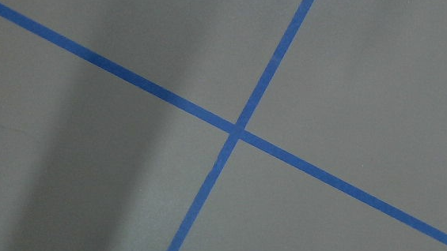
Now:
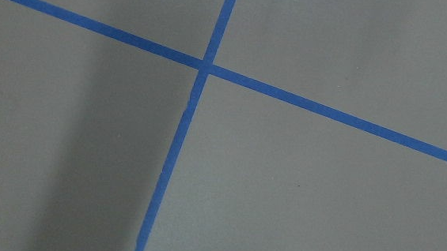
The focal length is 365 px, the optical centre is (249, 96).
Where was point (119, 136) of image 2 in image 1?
[141, 190]
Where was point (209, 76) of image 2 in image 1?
[239, 140]
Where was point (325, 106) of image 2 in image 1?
[347, 184]
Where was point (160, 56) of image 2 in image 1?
[193, 116]
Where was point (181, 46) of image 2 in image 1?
[215, 109]
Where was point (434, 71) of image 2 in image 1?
out of view
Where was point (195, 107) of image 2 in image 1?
[221, 170]
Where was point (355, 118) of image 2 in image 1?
[374, 198]
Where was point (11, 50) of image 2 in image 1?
[40, 90]
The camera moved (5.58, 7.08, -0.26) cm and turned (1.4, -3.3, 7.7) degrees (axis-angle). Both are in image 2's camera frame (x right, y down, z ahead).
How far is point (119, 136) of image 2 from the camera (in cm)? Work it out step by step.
In image 1: (141, 190)
Lens distortion: small
Corrected for the turn = (141, 190) rotated by (-1.4, 3.3, -7.7) degrees = (177, 210)
Disparity in y = 210 - 136 = 74 px
Pixels from centre = 210 - 96 = 114 px
Depth = (focal length × move down - pixels from centre × move ahead) / disparity = (365 × 7.08 - 114 × (-0.26)) / 74 = (2584.2 - (-29.64)) / 74 = 2613.84 / 74 = 35.3 cm
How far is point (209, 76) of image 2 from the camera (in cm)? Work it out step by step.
In image 1: (239, 140)
Lens distortion: small
Corrected for the turn = (239, 140) rotated by (-1.4, 3.3, -7.7) degrees = (267, 149)
Disparity in y = 149 - 76 = 73 px
Pixels from centre = 149 - 96 = 53 px
Depth = (focal length × move down - pixels from centre × move ahead) / disparity = (365 × 7.08 - 53 × (-0.26)) / 73 = (2584.2 - (-13.78)) / 73 = 2597.98 / 73 = 35.6 cm
